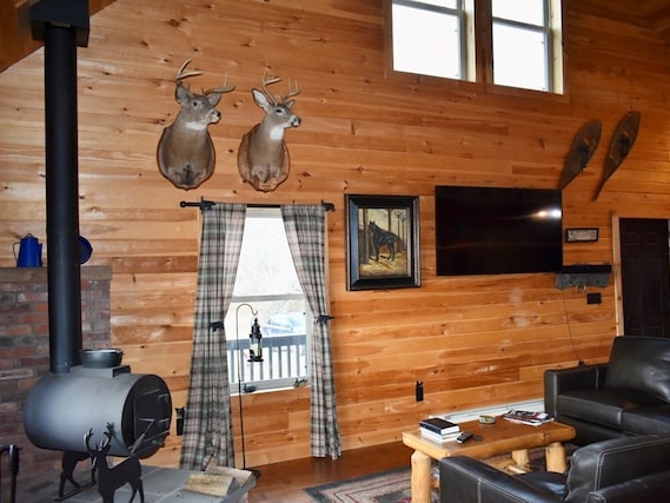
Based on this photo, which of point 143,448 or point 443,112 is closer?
point 143,448

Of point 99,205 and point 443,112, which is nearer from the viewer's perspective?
point 99,205

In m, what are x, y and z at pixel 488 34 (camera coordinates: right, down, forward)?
(1.51, -2.13, 5.37)

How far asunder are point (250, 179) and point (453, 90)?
7.28 feet

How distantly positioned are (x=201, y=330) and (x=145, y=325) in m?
0.41

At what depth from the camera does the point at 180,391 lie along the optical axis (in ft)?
13.7

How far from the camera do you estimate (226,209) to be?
169 inches

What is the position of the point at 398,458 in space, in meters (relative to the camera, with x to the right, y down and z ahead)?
(0.51, 1.67, 4.42)

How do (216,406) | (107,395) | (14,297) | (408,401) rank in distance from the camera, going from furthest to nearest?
1. (408,401)
2. (216,406)
3. (14,297)
4. (107,395)

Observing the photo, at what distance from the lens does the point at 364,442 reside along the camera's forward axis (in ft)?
15.6

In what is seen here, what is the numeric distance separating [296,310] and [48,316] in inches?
80.6

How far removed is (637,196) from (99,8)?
5681 mm

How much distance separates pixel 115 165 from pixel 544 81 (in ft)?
14.3

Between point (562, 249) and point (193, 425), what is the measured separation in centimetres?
397

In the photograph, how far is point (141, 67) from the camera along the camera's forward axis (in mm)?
4137

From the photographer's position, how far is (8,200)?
149 inches

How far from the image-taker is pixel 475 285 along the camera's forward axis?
5.26m

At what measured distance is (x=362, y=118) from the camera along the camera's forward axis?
4.84 metres

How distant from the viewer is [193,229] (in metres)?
4.26

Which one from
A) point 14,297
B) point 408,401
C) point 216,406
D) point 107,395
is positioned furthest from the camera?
point 408,401

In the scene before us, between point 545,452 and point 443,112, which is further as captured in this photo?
point 443,112

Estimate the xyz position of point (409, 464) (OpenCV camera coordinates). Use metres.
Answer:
(0.58, 1.67, 4.28)

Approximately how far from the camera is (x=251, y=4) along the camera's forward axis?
4461mm
